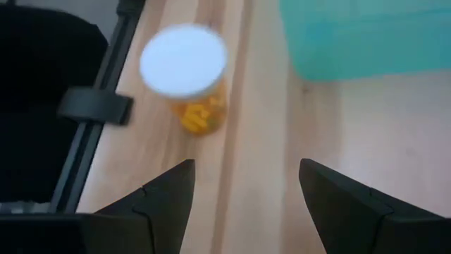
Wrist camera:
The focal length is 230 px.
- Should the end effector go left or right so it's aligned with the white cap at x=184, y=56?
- left
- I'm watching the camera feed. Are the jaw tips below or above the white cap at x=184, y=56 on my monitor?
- below
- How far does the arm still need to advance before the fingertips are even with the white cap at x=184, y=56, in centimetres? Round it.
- about 3 centimetres
